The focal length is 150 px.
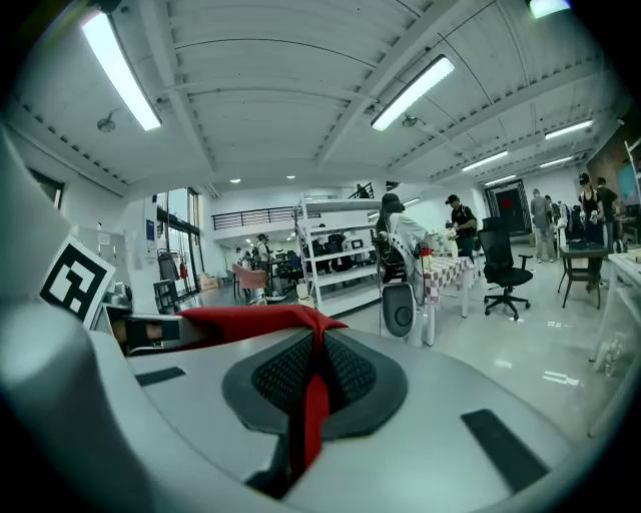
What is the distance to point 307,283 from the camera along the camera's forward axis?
251.1 cm

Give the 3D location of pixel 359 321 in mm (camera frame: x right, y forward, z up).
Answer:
(521, 1994, -895)

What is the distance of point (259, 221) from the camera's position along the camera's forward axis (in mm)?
6121

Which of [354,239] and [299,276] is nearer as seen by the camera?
[354,239]

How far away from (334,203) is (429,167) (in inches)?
122.28

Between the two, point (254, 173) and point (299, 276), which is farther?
point (299, 276)

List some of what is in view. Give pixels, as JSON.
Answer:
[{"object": "tablecloth", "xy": [245, 320]}]

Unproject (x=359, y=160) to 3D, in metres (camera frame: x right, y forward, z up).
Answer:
(0.773, 2.785, 2.024)

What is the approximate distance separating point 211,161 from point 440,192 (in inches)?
243.49

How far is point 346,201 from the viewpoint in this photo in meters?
2.262

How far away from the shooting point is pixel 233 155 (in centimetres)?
192.0

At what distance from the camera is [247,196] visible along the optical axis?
19.437 ft

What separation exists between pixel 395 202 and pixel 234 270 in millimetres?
3056

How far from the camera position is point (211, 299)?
329.9 cm

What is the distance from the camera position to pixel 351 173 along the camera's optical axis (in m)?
2.865

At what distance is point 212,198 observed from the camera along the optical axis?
5.423 m

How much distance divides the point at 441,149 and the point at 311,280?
3.757 meters

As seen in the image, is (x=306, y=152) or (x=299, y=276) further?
(x=299, y=276)
